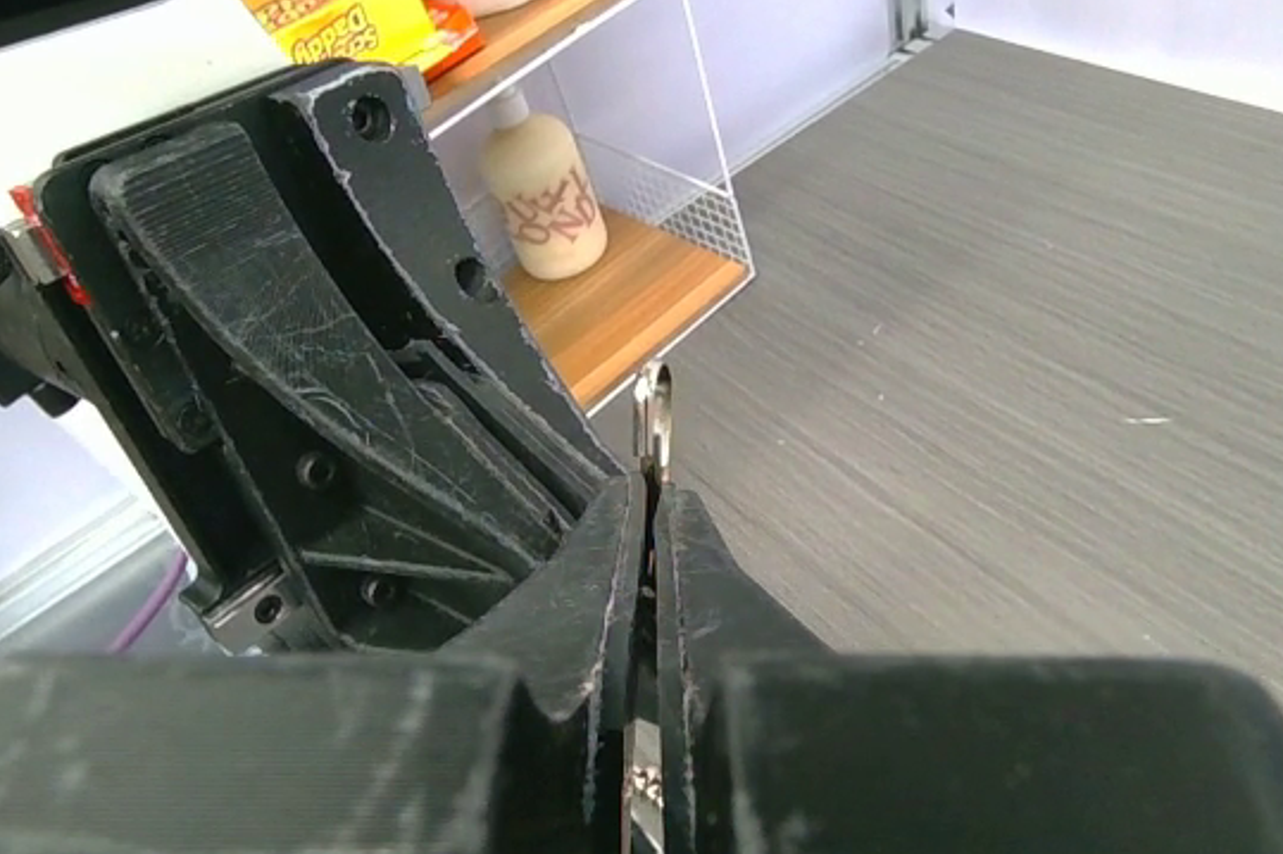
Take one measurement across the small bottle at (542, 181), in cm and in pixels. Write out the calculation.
Actual size ≈ 7.1 cm
Endpoints: (498, 200), (583, 164)
Size in the image = √((583 − 498)² + (200 − 164)²) = 92 px
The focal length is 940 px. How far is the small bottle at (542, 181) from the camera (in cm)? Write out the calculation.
Distance from the camera = focal length × actual size / size in the image = 940 × 7.1 / 92 = 72.5 cm
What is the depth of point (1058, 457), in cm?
54.8
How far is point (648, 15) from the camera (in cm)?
77.8
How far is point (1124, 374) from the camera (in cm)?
57.8
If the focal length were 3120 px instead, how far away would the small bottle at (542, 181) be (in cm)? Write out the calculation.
Distance from the camera = focal length × actual size / size in the image = 3120 × 7.1 / 92 = 240.8 cm
